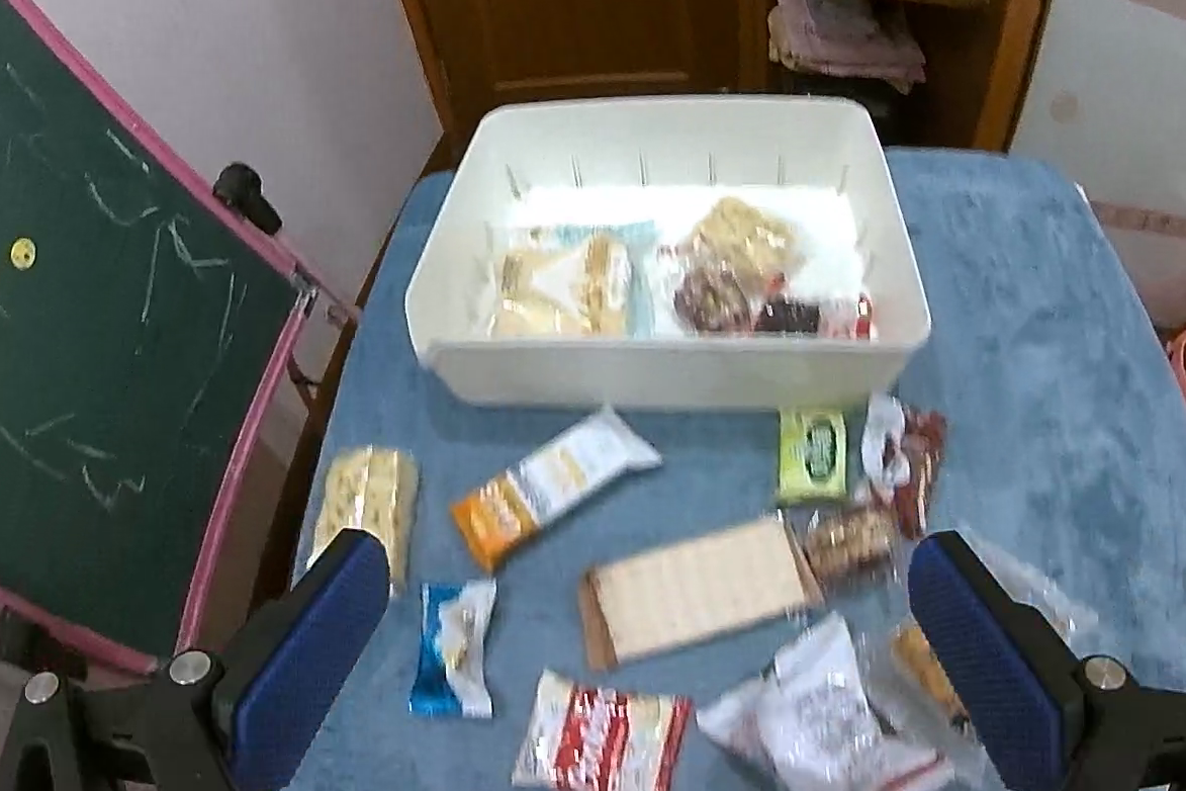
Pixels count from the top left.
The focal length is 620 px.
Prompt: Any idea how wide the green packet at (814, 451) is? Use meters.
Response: About 0.045 m

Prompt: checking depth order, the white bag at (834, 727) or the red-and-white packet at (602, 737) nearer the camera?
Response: The white bag

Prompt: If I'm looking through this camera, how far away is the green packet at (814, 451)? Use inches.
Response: About 14.4 in

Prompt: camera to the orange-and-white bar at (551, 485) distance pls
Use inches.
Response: About 14.4 in

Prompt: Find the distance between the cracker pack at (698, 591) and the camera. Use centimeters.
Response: About 32.5 cm

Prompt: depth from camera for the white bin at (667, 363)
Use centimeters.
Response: About 35.5 cm

